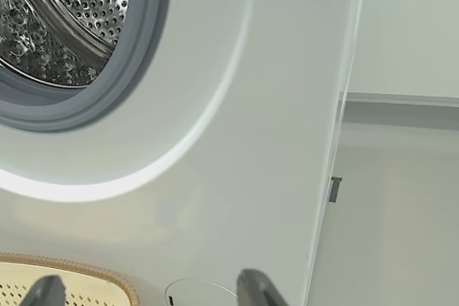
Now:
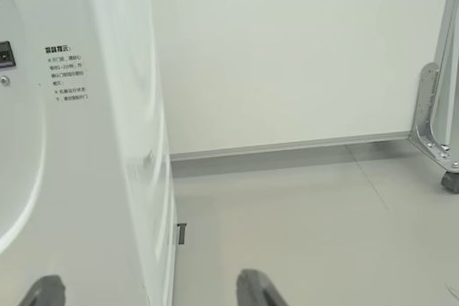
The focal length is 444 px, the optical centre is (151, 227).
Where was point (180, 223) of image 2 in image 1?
[335, 177]
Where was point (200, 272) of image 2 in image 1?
[351, 241]
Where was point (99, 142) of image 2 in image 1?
[315, 60]
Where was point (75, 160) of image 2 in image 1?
[274, 81]
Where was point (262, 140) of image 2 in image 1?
[456, 94]
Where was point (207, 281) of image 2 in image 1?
[359, 253]
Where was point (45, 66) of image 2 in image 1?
out of view
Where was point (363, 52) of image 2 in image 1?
out of view
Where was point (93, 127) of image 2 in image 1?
[313, 37]
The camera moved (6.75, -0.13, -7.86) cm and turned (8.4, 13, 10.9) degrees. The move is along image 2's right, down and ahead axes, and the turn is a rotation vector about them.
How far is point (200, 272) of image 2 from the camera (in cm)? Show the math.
Same point in image 1: (351, 241)
Lens distortion: small
With the camera's turn undone = (351, 241) rotated by (-8.4, -13, -10.9) degrees = (246, 277)
Parallax in x = 246 − 200 = 46 px
Pixels from centre = 246 − 151 = 95 px
Depth = (focal length × move right − pixels from centre × move ahead) / parallax = (444 × 6.75 − 95 × (-7.86)) / 46 = (2997 − (-746.7)) / 46 = 3743.7 / 46 = 81.4 cm
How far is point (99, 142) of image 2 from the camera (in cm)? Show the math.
Same point in image 1: (315, 60)
Lens distortion: small
With the camera's turn undone = (315, 60) rotated by (-8.4, -13, -10.9) degrees = (178, 121)
Parallax in x = 178 − 99 = 79 px
Pixels from centre = 178 − 151 = 27 px
Depth = (focal length × move right − pixels from centre × move ahead) / parallax = (444 × 6.75 − 27 × (-7.86)) / 79 = (2997 − (-212.22)) / 79 = 3209.22 / 79 = 40.6 cm
